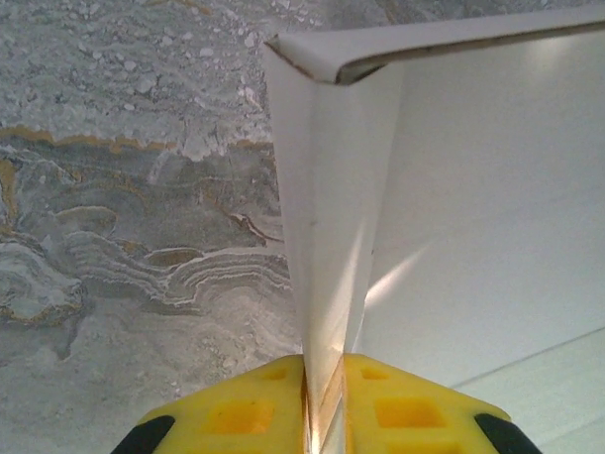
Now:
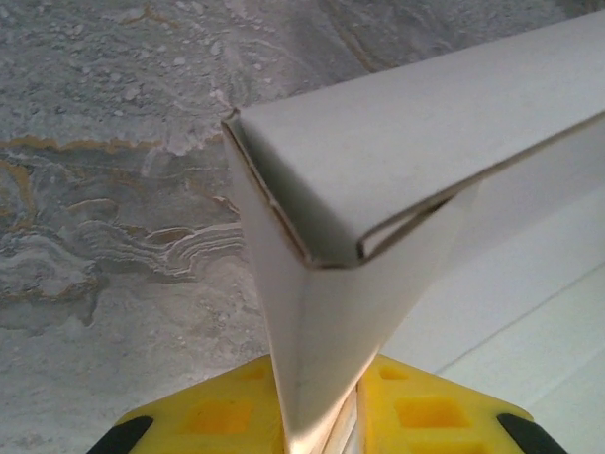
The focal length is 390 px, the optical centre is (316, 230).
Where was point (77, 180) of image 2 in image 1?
[71, 182]
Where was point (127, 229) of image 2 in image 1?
[123, 245]
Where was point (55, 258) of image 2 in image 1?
[34, 273]
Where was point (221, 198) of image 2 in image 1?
[240, 216]
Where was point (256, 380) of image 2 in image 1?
on the gripper
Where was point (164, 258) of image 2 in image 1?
[165, 283]
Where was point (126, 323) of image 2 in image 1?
[110, 360]
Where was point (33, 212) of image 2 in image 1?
[14, 216]
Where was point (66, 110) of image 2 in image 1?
[68, 99]
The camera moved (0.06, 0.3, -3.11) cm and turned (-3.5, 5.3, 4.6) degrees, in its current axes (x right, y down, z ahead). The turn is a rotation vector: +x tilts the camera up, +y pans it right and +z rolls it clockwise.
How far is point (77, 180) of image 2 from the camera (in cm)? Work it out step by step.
In image 1: (71, 182)
Lens distortion: small
With the camera's turn undone = (71, 182) rotated by (3.5, -5.3, -4.6) degrees = (11, 176)
Disparity in x = 11 − 77 = -66 px
Pixels from centre = 11 − 316 = -305 px
Depth = (focal length × move right − pixels from centre × move ahead) ÷ disparity = (390 × 0.06 − (-305) × (-3.11)) ÷ (-66) = (23.4 − 948.55) ÷ (-66) = -925.15 ÷ (-66) = 14.0 cm
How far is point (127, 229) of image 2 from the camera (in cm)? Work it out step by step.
In image 1: (123, 245)
Lens distortion: small
With the camera's turn undone = (123, 245) rotated by (3.5, -5.3, -4.6) degrees = (77, 239)
Disparity in x = 77 − 127 = -50 px
Pixels from centre = 77 − 316 = -239 px
Depth = (focal length × move right − pixels from centre × move ahead) ÷ disparity = (390 × 0.06 − (-239) × (-3.11)) ÷ (-50) = (23.4 − 743.29) ÷ (-50) = -719.89 ÷ (-50) = 14.4 cm
